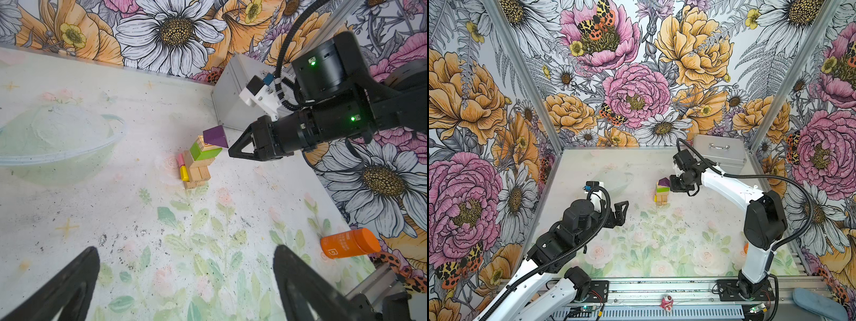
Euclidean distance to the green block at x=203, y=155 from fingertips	29 cm
